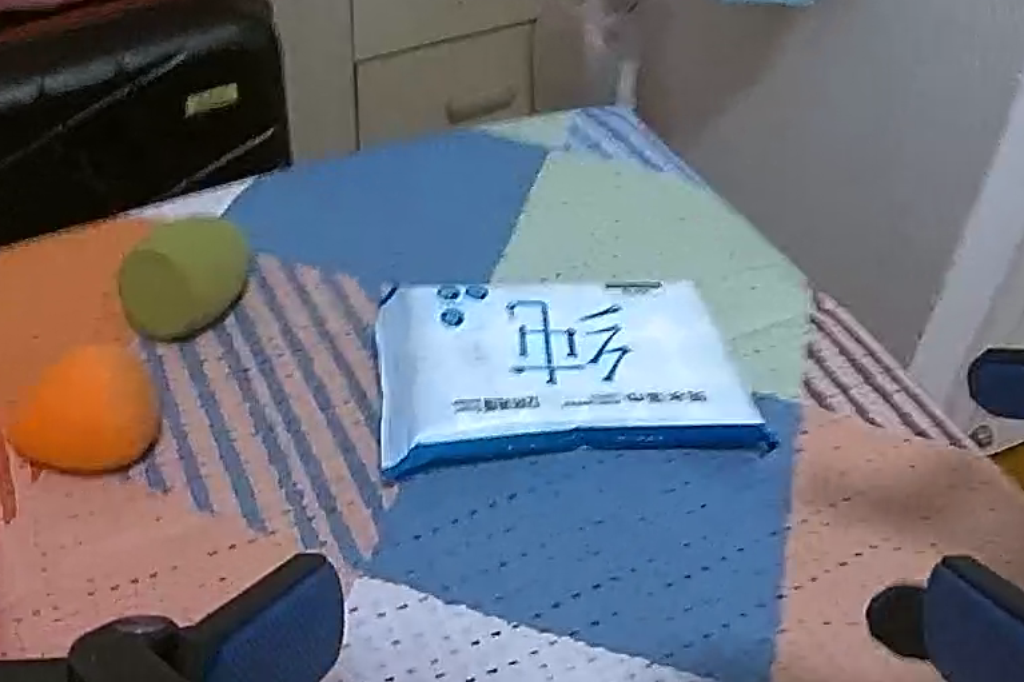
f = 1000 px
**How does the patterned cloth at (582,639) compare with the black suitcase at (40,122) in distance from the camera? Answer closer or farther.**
closer

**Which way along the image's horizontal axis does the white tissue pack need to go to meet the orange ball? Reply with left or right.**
left

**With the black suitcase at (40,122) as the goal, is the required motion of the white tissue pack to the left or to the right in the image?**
left

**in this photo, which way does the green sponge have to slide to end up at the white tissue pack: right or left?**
right

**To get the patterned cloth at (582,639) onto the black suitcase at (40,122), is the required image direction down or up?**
up

